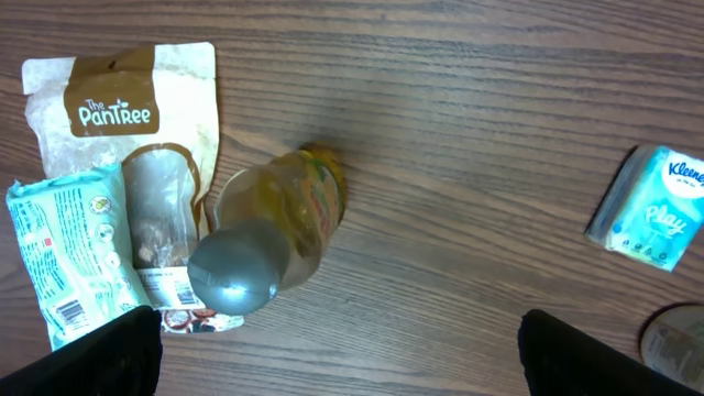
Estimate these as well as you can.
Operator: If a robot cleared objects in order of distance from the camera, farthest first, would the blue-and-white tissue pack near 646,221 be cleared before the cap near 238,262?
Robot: Yes.
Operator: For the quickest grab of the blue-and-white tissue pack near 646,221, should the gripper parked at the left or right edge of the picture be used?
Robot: Right.
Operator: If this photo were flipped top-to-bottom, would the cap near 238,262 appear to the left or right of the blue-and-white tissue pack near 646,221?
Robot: Left.
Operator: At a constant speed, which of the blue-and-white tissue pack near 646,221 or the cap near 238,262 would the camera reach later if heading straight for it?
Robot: The blue-and-white tissue pack.
